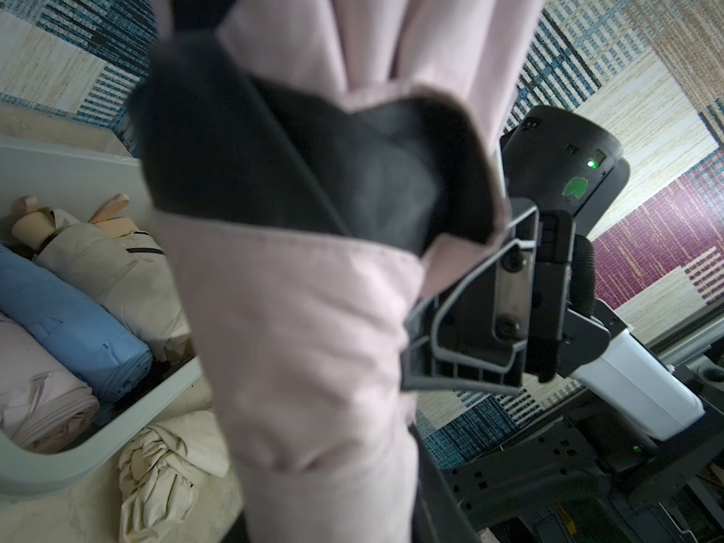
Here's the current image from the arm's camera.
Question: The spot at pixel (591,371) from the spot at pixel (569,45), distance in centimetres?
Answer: 49.7

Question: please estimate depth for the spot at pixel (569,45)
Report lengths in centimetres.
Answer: 48.9

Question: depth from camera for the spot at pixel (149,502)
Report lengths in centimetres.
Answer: 23.5

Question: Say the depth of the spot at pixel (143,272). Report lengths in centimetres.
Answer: 27.9

